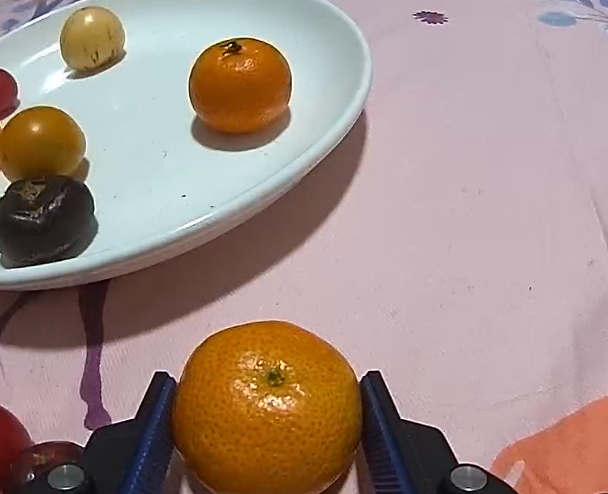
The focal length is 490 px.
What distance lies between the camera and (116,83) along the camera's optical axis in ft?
0.85

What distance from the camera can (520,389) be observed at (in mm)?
134

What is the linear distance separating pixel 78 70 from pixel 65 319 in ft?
0.62

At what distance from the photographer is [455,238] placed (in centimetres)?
17.7

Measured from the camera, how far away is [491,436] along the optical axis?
0.12 m

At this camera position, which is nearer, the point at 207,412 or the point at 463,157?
the point at 207,412

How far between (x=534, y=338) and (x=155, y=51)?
0.26m

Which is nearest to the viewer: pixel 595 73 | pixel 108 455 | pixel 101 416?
pixel 108 455

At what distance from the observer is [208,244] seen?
0.18 meters

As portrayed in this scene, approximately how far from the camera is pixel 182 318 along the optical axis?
15.8cm

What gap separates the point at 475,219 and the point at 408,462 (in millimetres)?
122

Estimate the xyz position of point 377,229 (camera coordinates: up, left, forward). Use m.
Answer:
(0.007, -0.028, 0.183)

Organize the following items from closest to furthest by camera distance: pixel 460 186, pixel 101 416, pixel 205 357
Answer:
pixel 205 357 < pixel 101 416 < pixel 460 186

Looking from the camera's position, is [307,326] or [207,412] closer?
[207,412]

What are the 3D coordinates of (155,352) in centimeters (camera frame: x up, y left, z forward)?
(-3.4, 4.8, 15.1)

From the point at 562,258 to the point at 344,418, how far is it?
11.3 cm

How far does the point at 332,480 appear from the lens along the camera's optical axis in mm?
104

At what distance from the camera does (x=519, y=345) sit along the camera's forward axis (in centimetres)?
14.4

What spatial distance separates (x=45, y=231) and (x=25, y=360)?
0.05 m

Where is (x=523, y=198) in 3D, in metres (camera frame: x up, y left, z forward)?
(0.021, -0.091, 0.190)

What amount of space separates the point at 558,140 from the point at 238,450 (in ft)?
0.68

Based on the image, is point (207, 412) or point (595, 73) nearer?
point (207, 412)

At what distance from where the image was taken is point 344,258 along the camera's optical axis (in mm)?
174
